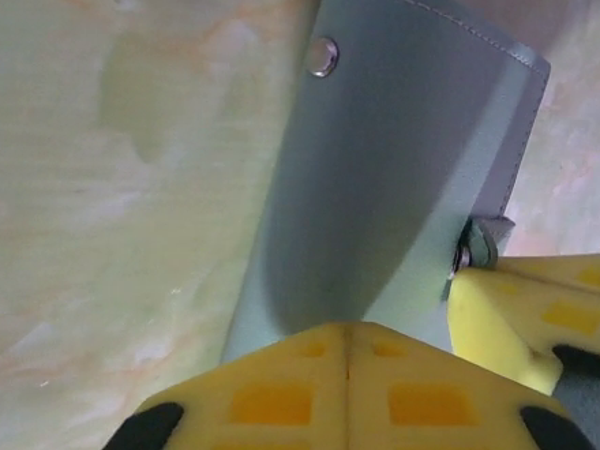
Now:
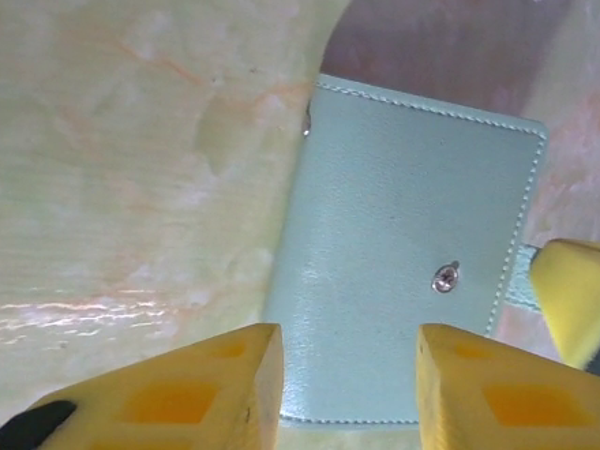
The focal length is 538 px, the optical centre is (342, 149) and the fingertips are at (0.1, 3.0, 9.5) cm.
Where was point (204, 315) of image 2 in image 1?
[167, 370]
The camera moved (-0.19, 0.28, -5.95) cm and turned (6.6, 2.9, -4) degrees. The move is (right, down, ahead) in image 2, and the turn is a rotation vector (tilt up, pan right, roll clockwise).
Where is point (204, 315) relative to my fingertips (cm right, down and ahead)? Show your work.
In image 1: (167, 370)
Lens distortion: small
Without the rotation = (167, 370) rotated by (-6.6, -2.9, 4) degrees = (107, 437)
Disparity in y = 437 - 315 = 122 px
Pixels from centre = 437 - 149 = 288 px
Depth = (focal length · move down - pixels from centre · move ahead) / disparity = (538 · 0.28 - 288 · (-5.95)) / 122 = (150.64 - (-1713.6)) / 122 = 1864.24 / 122 = 15.3 cm
Right of the camera = (x - centre x) · depth / focal length = (204 - 342) · 15.3 / 538 = -3.9 cm
Down from the camera = (y - centre y) · depth / focal length = (315 - 149) · 15.3 / 538 = 4.7 cm
From the fingertips = (right, down, depth) - fingertips = (-3.9, 4.7, 15.3) - (0.1, 3.0, 9.5) = (-4.0, 1.7, 5.8) cm
Between the fingers? no
